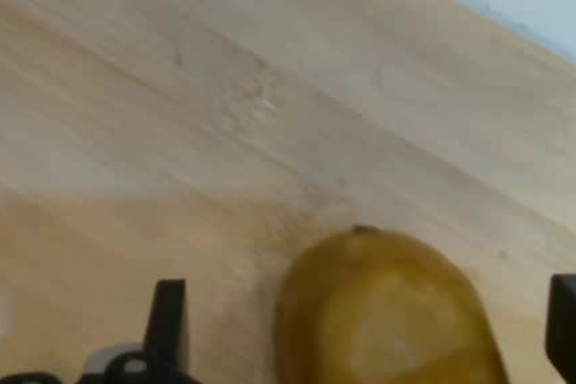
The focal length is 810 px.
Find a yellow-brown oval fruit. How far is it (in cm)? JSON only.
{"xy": [393, 337], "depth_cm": 17.8}
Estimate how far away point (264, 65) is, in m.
0.25
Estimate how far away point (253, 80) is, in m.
0.25
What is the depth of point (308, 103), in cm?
24.4
